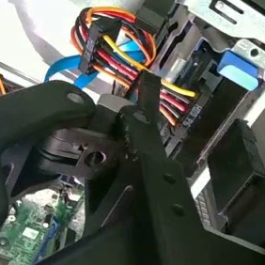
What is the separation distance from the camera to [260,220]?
10.9 cm

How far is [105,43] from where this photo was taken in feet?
0.508

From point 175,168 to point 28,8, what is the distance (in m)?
0.242

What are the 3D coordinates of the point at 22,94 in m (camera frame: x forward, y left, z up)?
(0.102, 0.029, 0.010)

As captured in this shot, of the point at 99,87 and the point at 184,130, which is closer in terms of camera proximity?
the point at 184,130

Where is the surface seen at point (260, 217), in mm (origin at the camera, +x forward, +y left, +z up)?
(110, -39, -26)

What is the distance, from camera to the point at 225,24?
129mm

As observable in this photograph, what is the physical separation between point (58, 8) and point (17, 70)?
0.205 feet

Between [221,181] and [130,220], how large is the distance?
0.071m

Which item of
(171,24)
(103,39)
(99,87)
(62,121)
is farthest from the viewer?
(99,87)

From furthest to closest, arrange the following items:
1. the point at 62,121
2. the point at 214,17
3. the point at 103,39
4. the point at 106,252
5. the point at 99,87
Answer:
1. the point at 99,87
2. the point at 103,39
3. the point at 214,17
4. the point at 62,121
5. the point at 106,252

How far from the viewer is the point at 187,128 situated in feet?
0.541

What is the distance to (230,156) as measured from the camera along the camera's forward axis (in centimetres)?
14.7

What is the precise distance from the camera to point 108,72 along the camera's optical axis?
16.2 centimetres

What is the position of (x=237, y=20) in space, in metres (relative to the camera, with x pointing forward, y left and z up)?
(0.128, -0.037, 0.040)

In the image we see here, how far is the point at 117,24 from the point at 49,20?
0.516 ft

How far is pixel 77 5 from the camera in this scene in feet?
0.959

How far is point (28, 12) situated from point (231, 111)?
20.0cm

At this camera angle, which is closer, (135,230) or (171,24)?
(135,230)

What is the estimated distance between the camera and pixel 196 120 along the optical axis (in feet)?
0.531

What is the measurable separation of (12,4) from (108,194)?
0.760 ft

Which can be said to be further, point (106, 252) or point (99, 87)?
point (99, 87)

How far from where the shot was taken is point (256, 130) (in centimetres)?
26.6
